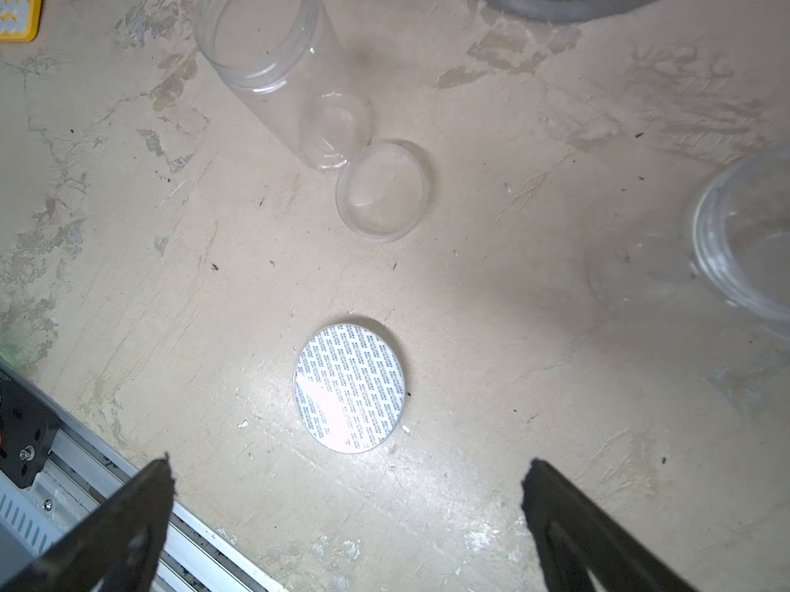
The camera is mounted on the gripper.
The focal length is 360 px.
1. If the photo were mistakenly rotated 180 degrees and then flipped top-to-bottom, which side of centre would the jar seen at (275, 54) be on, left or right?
Right
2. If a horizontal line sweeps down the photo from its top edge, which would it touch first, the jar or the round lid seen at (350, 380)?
The jar
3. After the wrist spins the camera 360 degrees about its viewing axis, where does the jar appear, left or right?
Left
